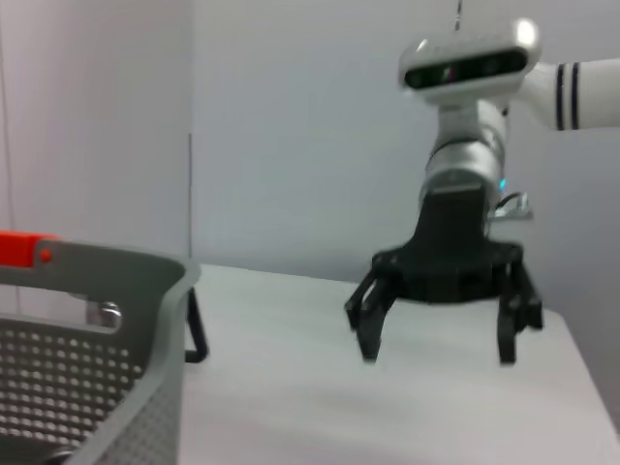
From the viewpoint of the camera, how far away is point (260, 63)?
2.919ft

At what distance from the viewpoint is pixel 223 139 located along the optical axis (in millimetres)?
927

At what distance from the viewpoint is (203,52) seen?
0.897m

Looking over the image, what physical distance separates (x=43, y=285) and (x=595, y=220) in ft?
2.496

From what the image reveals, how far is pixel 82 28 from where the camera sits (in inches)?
25.66

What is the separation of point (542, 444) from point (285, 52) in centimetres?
62.4

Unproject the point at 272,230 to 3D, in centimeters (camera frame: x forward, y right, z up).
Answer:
(95.4, -5.0, 1.1)

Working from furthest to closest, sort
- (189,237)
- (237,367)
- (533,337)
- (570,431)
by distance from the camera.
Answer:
1. (189,237)
2. (533,337)
3. (237,367)
4. (570,431)

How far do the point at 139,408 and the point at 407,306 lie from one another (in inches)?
23.17

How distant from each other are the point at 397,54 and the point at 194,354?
52.2 cm

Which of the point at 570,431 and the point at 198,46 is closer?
the point at 570,431

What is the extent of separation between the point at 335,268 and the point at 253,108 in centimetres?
28.5

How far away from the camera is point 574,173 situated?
2.819 feet

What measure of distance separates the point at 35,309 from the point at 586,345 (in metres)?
0.782

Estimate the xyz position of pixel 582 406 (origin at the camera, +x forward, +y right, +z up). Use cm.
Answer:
(60.2, 28.2, -17.2)

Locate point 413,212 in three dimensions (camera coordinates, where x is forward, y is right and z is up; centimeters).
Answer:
(91.4, 17.0, 3.7)

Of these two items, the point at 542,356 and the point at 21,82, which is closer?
the point at 21,82

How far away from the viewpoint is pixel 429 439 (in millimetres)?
530

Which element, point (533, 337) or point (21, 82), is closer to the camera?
point (21, 82)

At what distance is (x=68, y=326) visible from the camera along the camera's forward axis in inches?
16.51

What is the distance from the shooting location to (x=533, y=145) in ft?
2.818

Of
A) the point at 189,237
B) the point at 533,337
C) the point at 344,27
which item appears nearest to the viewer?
the point at 533,337

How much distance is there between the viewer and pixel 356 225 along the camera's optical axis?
932 millimetres
